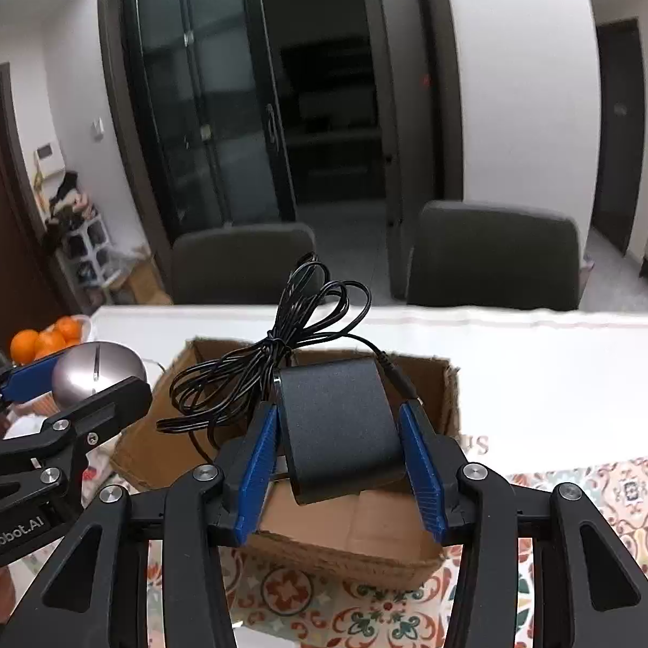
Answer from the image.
**Question:** Width across the black power adapter, please.
**Answer:** 4.0 cm

**Question:** Length of the straight line joining the black power adapter at pixel (340,435) and the cardboard box at pixel (370,537)?
**Answer:** 21.5 cm

